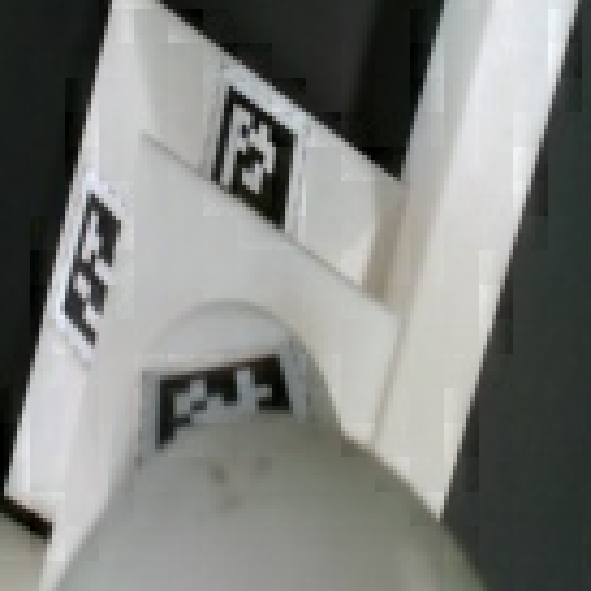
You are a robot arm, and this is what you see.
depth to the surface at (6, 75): 17.8cm.
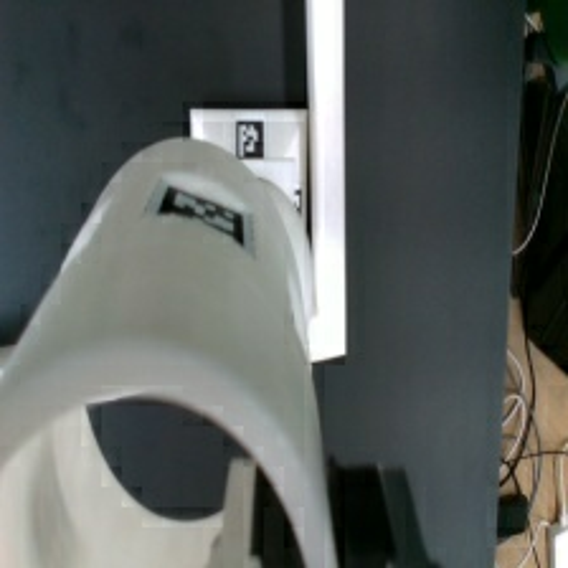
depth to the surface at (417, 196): 32.4cm.
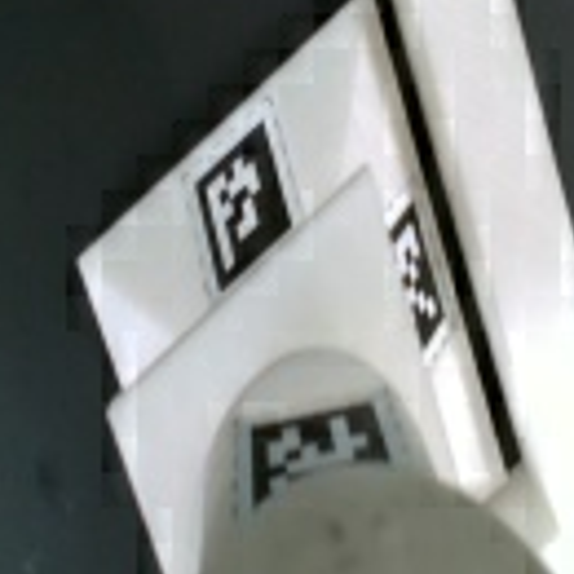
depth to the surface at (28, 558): 19.9cm.
